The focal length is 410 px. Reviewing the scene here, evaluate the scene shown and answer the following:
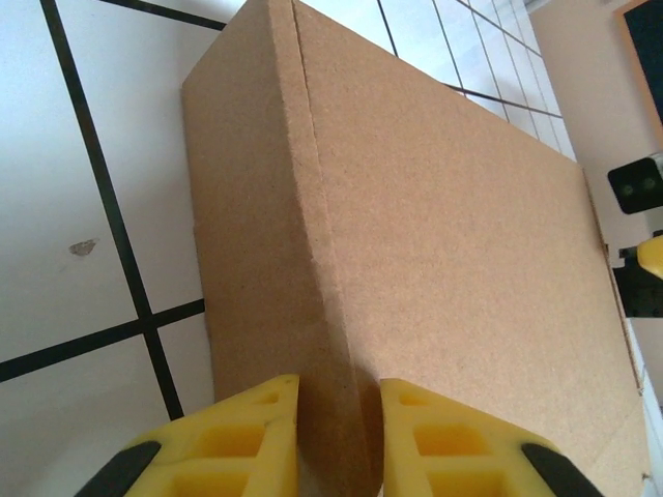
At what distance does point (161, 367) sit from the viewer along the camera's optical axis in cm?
11.1

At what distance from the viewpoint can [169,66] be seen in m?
0.136

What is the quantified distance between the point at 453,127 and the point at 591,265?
0.159 m

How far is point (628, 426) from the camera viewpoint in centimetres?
22.4

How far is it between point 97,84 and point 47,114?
1.8 centimetres

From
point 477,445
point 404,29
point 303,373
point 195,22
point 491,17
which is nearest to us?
point 477,445

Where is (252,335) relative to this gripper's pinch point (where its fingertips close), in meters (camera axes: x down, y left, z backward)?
(-0.013, 0.021, -0.009)

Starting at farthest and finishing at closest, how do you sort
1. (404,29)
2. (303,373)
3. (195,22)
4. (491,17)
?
(491,17) > (404,29) > (195,22) > (303,373)

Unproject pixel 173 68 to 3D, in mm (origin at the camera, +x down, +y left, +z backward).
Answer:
(-61, 53, -137)

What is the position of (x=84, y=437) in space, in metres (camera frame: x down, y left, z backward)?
(0.043, 0.057, -0.094)

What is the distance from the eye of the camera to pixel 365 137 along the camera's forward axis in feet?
0.370

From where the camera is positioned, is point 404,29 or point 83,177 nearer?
point 83,177

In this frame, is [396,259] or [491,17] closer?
[396,259]

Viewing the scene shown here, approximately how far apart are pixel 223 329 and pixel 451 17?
0.365 m

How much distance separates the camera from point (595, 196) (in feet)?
2.224

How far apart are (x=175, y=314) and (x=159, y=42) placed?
0.295 ft

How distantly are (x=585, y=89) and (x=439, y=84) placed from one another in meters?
0.664

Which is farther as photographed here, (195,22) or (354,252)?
(195,22)

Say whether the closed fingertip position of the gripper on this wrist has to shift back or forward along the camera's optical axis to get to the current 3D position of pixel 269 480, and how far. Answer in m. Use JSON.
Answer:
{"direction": "back", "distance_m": 0.038}

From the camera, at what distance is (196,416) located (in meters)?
0.073

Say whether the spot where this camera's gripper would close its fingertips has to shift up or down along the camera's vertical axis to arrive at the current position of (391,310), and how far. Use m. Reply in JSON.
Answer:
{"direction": "up", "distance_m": 0.020}

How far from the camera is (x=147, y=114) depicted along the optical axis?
0.413 ft

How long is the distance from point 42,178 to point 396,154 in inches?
3.70

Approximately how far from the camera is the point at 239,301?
10.8 cm

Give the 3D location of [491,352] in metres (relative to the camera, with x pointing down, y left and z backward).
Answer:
(0.033, -0.053, -0.132)

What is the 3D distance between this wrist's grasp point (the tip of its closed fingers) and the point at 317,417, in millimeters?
10

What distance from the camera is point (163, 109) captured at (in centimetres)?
13.0
